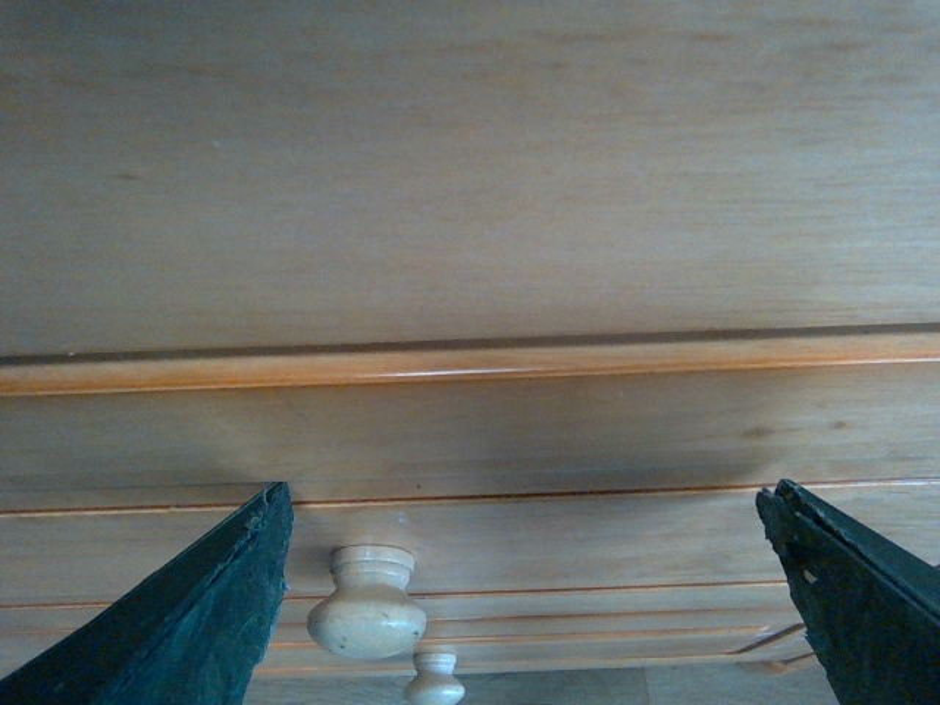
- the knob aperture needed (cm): 1.9
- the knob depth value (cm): 11.4
